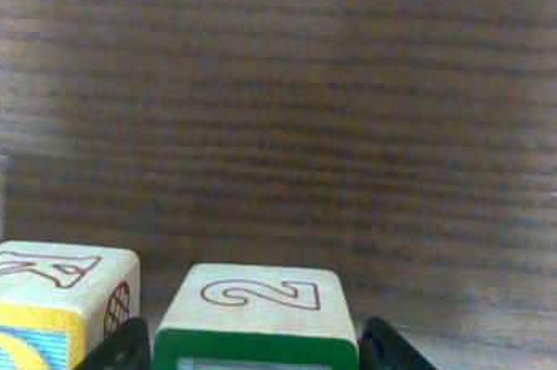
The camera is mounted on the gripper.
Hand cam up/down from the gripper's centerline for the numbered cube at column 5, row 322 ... Up.
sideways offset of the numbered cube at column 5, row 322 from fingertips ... Left: 3.6cm.
